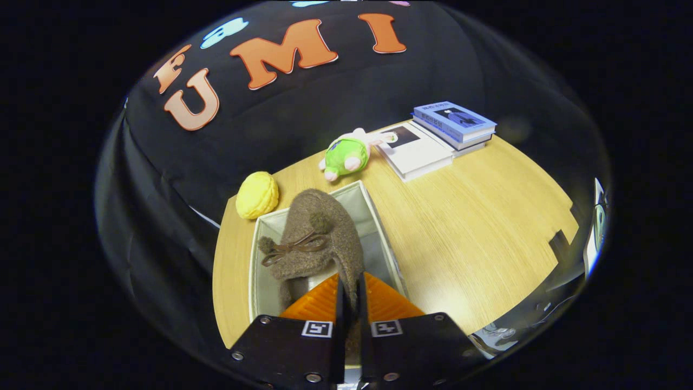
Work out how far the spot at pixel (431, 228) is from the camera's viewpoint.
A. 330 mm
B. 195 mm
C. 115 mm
A
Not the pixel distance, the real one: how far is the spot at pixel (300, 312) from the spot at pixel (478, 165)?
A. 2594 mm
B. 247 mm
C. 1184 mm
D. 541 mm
D
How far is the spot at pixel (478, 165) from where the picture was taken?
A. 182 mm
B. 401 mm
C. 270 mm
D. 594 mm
B
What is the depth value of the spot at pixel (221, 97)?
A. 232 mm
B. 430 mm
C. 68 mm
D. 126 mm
B
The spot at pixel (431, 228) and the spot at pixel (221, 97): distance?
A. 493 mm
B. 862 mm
B
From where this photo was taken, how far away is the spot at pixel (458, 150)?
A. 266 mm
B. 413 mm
B
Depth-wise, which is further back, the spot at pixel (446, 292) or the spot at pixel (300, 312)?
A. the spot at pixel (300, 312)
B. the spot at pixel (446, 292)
B
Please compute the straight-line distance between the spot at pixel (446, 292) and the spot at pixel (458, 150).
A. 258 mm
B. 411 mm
B
